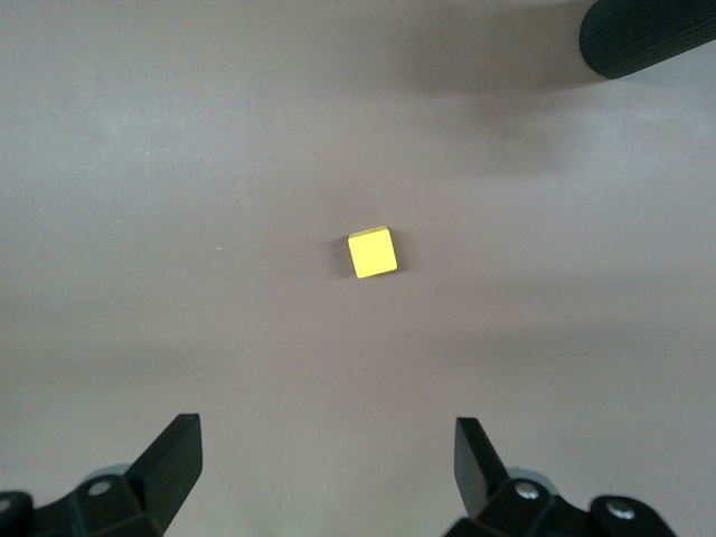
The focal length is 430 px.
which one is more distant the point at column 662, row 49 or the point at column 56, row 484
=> The point at column 56, row 484
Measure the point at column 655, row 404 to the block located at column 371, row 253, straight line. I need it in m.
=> 0.469 m
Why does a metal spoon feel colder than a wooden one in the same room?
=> Metal conducts heat away from your hand faster than wood does.
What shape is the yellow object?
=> The yellow object is shaped like a cube.
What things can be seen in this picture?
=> A yellow block, a dark ribbed cylinder, black gripper fingers and a grey surface.
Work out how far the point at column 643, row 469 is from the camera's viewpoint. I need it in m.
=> 0.632 m
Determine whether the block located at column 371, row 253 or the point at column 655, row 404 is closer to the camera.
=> The block located at column 371, row 253
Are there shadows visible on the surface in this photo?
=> Yes, soft shadows fall on the surface.
